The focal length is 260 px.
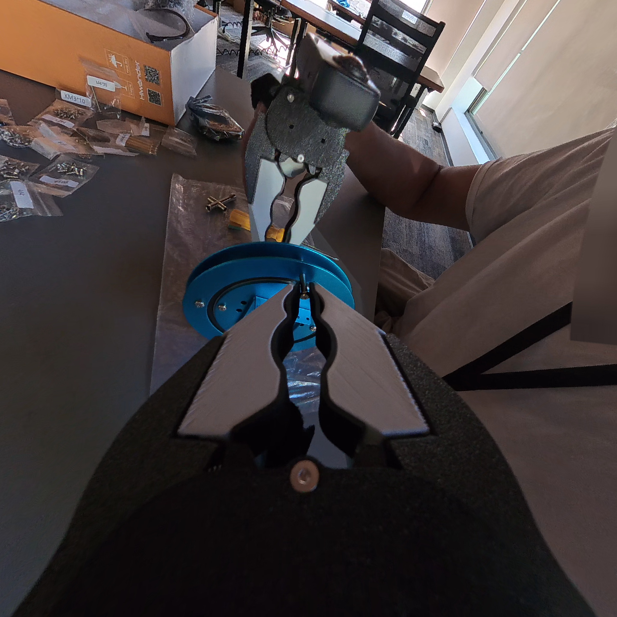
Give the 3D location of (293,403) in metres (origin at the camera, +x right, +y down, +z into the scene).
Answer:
(-0.012, 0.081, 0.220)

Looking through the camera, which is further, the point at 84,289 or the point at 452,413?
the point at 84,289

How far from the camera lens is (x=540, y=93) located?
7.814 feet

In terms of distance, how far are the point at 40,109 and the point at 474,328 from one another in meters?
0.583

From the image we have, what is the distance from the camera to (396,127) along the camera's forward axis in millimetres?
2111

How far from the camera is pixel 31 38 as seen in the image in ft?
1.007

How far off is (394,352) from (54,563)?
0.293 ft

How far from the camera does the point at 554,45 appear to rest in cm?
245.9

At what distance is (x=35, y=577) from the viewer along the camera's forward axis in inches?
5.09

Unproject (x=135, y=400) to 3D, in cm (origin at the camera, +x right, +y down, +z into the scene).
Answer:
(-12.3, 6.5, 18.5)

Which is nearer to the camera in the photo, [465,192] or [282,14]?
[465,192]

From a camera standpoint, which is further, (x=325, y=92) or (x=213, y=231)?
(x=213, y=231)

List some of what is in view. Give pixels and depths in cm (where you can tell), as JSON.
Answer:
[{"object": "metal cross wrench", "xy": [220, 202], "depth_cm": 32.4}, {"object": "clear plastic bag", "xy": [200, 233]}, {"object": "blue round metal assembly", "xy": [233, 283], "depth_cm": 15.2}]

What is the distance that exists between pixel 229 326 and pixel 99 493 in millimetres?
132

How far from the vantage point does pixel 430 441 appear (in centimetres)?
6.2

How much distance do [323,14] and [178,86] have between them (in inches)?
93.75

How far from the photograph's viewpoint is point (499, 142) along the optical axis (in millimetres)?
2735

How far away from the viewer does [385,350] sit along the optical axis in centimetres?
8.8
